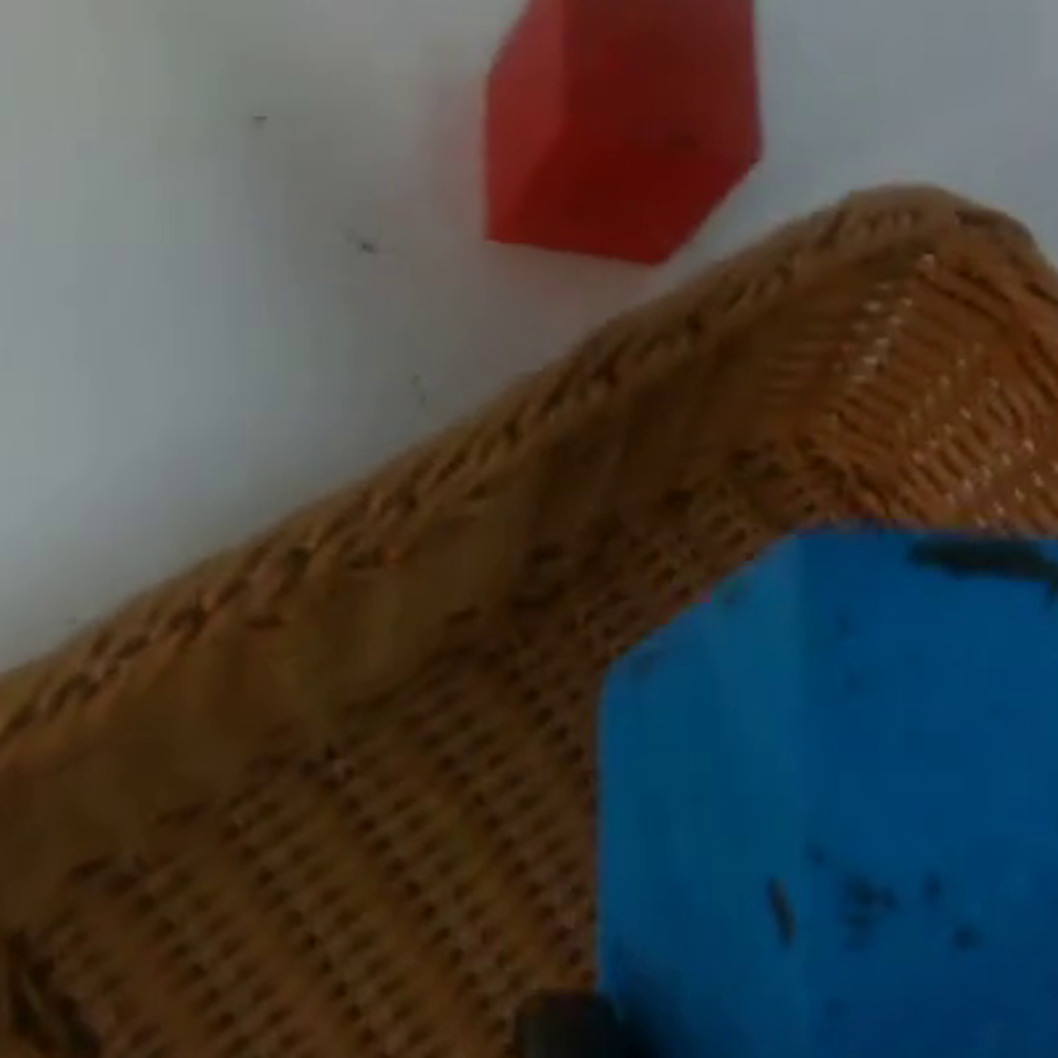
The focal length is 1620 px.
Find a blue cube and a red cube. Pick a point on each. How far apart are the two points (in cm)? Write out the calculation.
Blue cube: pixel (892, 757), depth ≈ 8.5 cm
Red cube: pixel (622, 101), depth ≈ 36.1 cm
Offset in the image plane ≈ 13.2 cm
Depth offset = 36.1 − 8.5 = 27.6 cm
Straight-line distance = √(offset in the image plane² + depth offset²) = √(13.2² + 27.6²) = 30.6 cm
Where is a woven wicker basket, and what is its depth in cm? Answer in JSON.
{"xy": [186, 927], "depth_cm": 32.3}
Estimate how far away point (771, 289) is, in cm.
33.4
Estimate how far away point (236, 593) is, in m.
0.29
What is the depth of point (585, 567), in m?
0.37
